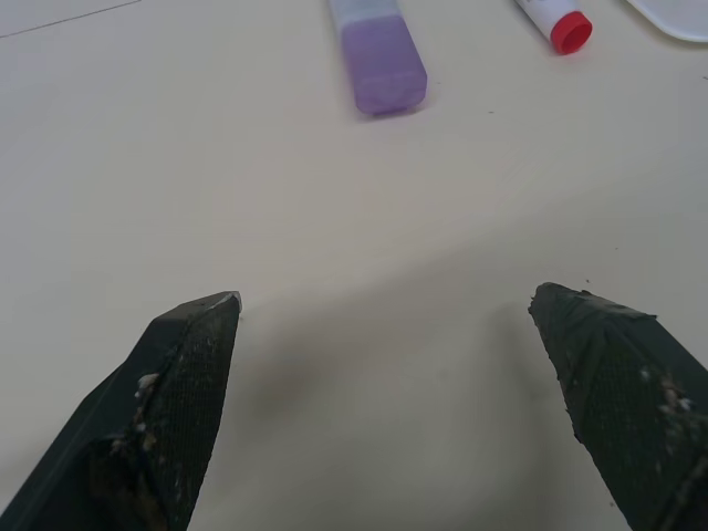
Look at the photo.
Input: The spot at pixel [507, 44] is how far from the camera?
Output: Somewhere near 0.17 m.
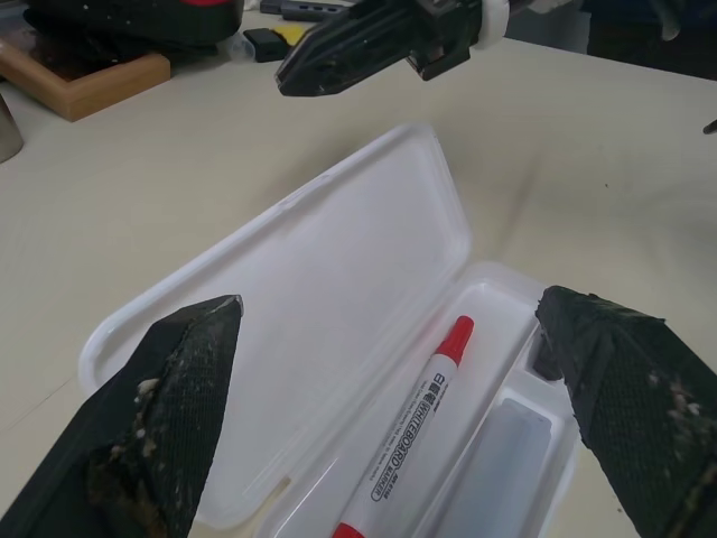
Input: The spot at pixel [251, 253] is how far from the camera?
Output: Somewhere near 0.17 m.
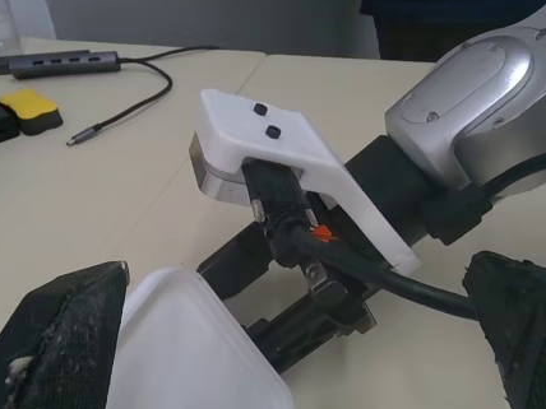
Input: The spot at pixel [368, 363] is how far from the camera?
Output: Somewhere near 0.24 m.
